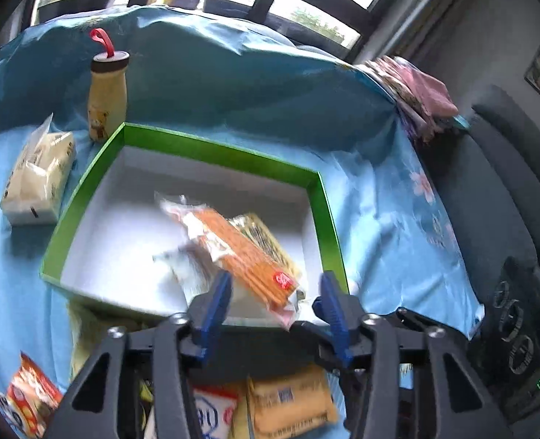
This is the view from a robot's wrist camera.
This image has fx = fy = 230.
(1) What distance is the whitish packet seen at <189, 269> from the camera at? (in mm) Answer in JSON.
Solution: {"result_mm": 189}
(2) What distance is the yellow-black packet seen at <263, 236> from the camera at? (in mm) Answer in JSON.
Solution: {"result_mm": 265}
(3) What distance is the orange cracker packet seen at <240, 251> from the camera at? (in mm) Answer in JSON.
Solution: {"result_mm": 185}
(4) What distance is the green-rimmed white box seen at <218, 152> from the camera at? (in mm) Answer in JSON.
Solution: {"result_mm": 263}
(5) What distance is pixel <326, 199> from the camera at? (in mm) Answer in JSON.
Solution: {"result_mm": 269}
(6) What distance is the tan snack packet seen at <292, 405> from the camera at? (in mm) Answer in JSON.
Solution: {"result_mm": 149}
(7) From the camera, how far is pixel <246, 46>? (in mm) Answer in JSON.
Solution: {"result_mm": 354}
